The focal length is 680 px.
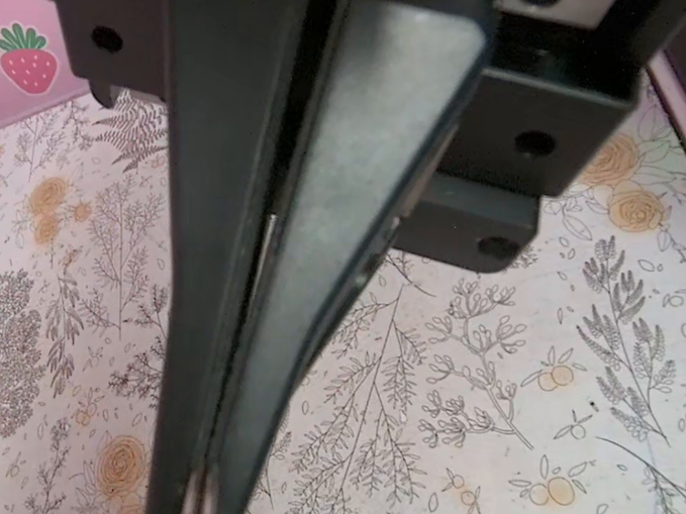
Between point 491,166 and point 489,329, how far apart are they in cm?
30.1

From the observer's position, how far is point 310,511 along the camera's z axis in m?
0.40

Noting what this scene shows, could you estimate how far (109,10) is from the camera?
0.11 m

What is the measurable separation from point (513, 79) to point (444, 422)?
311 mm

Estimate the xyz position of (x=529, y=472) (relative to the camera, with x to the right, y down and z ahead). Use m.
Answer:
(0.090, 0.104, 0.385)

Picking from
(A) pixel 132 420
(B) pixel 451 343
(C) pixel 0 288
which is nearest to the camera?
(B) pixel 451 343

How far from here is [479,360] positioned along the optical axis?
0.42 meters

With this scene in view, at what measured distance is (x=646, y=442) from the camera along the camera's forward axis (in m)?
0.38

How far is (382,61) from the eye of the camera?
95 mm

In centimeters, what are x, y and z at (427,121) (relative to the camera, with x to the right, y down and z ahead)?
(1.0, -1.7, 9.5)

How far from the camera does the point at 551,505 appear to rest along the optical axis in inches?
14.75

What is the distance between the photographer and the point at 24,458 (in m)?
0.47

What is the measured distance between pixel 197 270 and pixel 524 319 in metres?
0.36

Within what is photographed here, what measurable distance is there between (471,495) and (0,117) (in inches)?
26.42

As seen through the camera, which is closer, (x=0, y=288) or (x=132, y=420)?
(x=132, y=420)

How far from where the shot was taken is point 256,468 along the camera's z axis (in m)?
0.09

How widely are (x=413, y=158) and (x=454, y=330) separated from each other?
34.7 centimetres

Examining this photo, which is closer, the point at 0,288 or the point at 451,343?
the point at 451,343

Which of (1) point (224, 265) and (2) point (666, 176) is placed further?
(2) point (666, 176)

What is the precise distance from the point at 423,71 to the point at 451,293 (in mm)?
358

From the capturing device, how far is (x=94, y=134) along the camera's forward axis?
24.78 inches

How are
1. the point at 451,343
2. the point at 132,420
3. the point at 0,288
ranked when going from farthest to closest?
1. the point at 0,288
2. the point at 132,420
3. the point at 451,343

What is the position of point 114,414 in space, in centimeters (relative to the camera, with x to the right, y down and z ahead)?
(-16.5, 10.7, 46.5)
